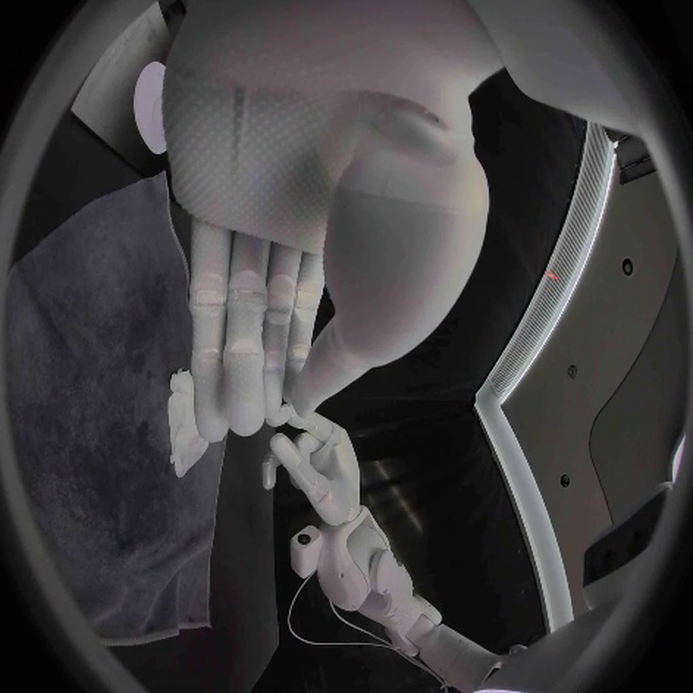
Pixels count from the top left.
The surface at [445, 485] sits 105.4 cm from the camera.
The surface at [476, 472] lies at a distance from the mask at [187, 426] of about 154.9 cm.
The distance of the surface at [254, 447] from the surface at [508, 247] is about 128.0 cm.
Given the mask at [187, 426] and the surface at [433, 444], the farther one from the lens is the surface at [433, 444].
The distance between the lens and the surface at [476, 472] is 110.1 cm.
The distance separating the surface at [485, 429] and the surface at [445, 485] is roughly 53.9 cm.
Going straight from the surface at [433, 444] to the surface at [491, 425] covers 51.2 cm.
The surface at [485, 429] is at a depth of 128.2 cm.
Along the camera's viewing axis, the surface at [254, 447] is 44.6 cm out.
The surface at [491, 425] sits 124.1 cm from the camera.
